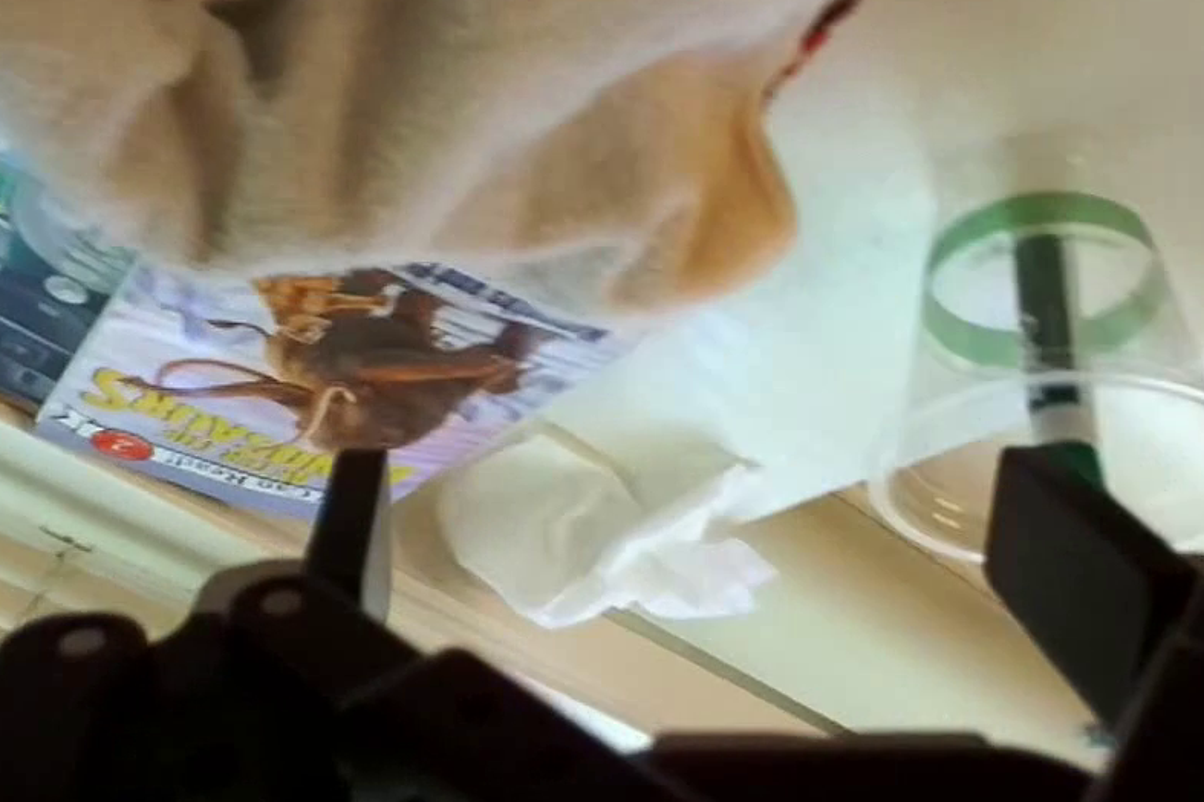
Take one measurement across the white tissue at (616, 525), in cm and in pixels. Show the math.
Actual size ≈ 14.3 cm
Edge pixels: (443, 536), (735, 519)
Size in pixels = sqrt((735 - 443)^2 + (536 - 519)^2) = 292 px
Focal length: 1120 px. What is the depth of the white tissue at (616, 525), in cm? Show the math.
Distance = focal length * actual size / size in pixels = 1120 * 14.3 / 292 = 54.8 cm
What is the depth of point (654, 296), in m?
0.265
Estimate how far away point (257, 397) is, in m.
0.409
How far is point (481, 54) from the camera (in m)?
0.197
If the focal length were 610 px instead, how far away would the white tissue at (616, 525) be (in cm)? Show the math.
Distance = focal length * actual size / size in pixels = 610 * 14.3 / 292 = 29.9 cm
